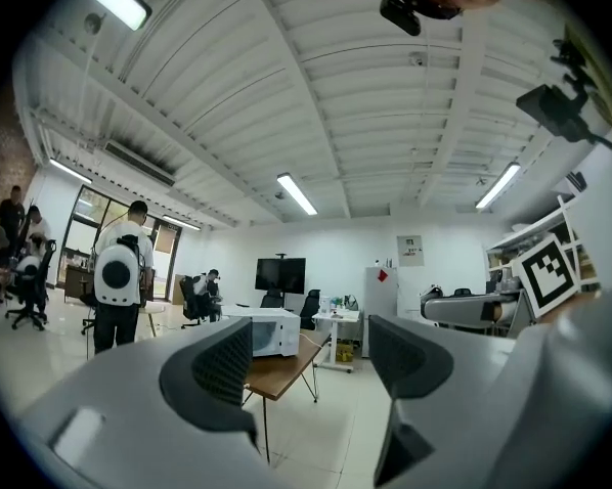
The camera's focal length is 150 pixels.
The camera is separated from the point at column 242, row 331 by 6.9 cm.
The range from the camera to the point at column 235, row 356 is 6.4 cm.
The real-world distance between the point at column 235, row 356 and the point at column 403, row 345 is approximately 7.9 cm.
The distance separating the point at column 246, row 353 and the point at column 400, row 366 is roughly 7.7 cm.
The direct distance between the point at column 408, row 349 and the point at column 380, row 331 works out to 2.2 cm.
